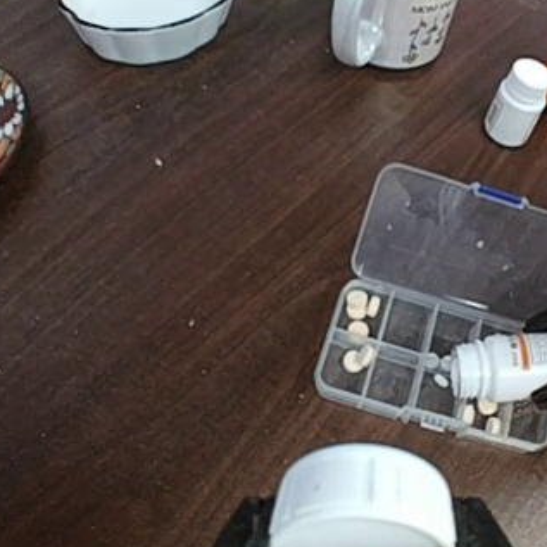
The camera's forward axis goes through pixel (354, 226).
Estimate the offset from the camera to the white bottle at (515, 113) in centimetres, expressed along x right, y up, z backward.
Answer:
10.7, 7.6, -37.7
